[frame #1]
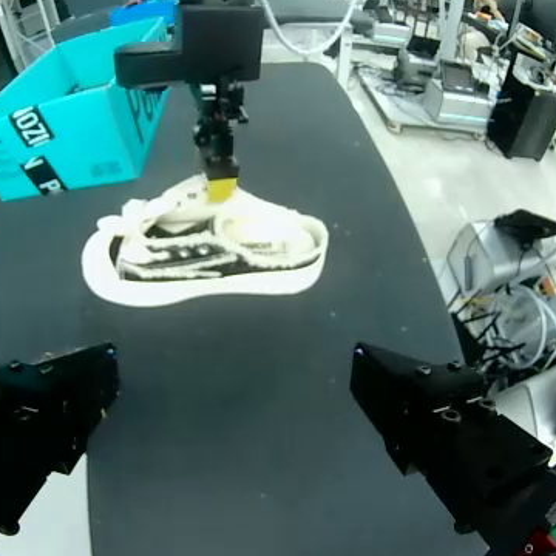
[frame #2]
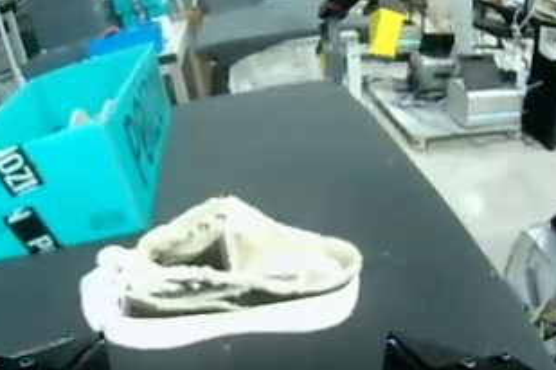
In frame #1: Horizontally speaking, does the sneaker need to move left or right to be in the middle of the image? right
